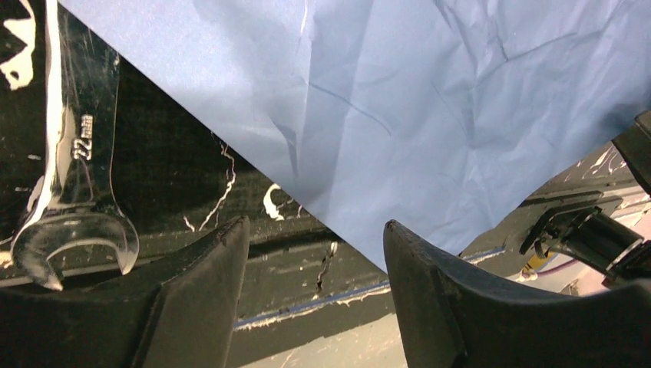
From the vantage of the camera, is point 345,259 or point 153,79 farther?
point 345,259

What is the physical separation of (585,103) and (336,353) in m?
0.313

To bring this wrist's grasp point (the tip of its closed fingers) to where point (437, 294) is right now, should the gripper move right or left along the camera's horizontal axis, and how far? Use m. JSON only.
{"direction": "right", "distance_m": 0.033}

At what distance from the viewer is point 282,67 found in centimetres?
12.8

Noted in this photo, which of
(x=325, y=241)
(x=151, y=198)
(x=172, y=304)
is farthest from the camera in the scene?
(x=325, y=241)

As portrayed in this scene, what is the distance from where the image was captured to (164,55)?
0.349 ft

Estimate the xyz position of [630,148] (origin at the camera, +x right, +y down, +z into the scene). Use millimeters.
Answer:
(292, -37, 307)

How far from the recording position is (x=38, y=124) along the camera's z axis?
0.109 meters

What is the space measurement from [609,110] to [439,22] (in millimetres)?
227

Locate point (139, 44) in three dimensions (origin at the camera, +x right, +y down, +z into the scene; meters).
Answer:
(-0.056, -0.044, 0.102)

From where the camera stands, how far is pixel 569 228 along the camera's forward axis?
1.361ft

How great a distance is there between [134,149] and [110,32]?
45mm

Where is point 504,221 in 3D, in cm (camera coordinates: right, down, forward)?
(19.1, 3.5, 33.9)

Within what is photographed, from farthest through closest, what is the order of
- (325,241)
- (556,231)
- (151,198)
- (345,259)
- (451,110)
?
(556,231), (345,259), (325,241), (451,110), (151,198)

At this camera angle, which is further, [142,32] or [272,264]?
[272,264]

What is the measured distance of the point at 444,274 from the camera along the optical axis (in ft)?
0.279

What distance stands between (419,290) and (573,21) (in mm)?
207

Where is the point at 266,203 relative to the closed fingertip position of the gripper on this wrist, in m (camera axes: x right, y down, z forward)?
(-0.026, -0.009, 0.029)

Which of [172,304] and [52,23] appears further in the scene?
[52,23]

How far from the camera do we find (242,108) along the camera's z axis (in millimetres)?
129

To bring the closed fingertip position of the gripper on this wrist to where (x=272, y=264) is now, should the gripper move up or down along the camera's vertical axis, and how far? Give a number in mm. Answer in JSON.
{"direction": "down", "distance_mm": 31}

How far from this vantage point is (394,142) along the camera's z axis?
0.185 m

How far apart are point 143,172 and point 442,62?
15.1 cm

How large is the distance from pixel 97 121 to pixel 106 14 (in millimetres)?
38

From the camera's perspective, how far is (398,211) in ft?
0.743

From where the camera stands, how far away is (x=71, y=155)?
0.381 ft

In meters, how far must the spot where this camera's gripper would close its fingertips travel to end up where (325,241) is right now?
0.077
